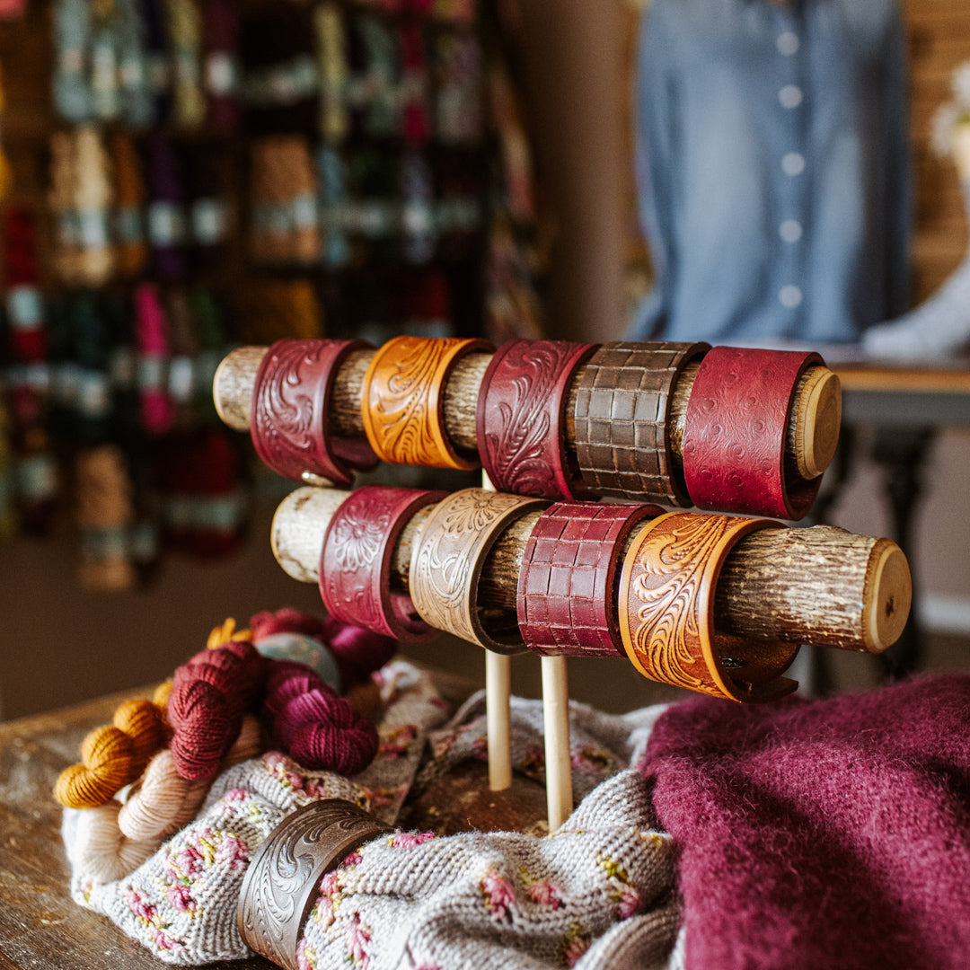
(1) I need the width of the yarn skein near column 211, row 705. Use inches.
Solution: I'd put it at 1.3 inches.
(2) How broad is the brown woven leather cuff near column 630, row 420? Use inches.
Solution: My estimate is 1.5 inches.
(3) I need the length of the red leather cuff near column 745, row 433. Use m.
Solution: around 0.066 metres
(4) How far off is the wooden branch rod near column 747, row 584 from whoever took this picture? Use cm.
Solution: Roughly 59.5 centimetres from the viewpoint.
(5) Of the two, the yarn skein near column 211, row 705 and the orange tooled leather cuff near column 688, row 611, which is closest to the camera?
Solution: Looks like the orange tooled leather cuff.
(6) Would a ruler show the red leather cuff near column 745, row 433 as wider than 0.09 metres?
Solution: No.
